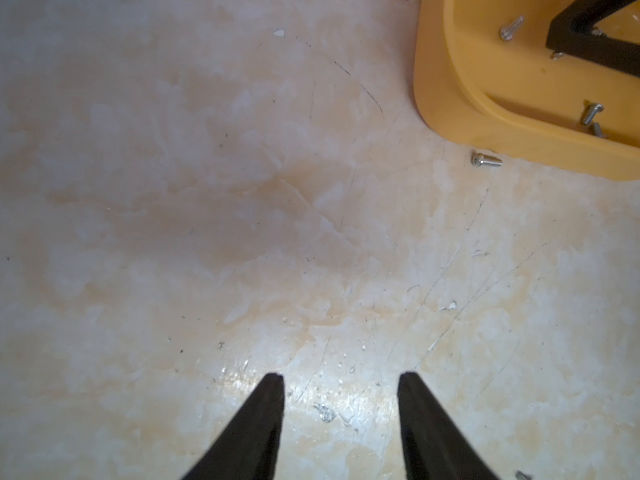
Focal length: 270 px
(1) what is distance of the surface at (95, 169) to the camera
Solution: About 6.8 in from the camera.
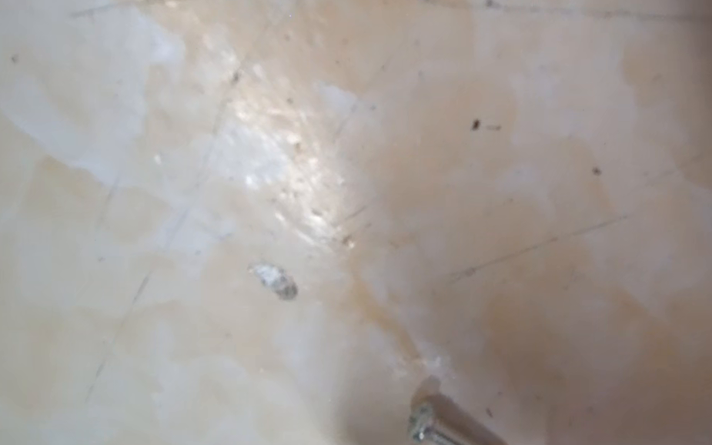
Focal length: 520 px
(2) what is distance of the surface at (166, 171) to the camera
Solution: About 3.8 in from the camera.
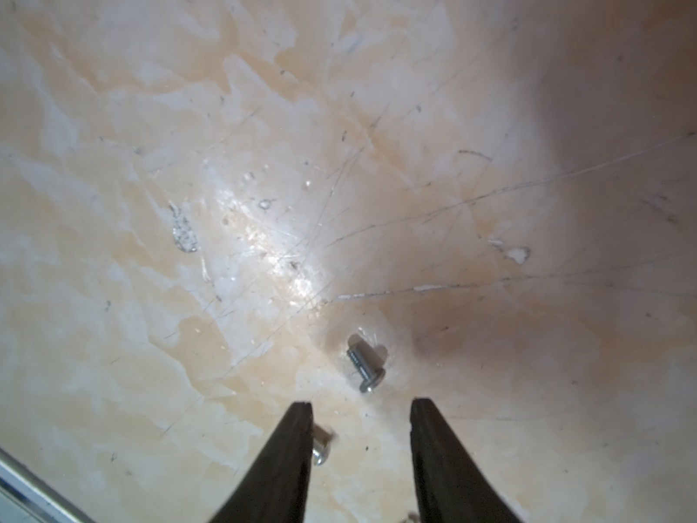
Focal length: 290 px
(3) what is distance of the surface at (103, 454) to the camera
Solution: About 5.8 in from the camera.
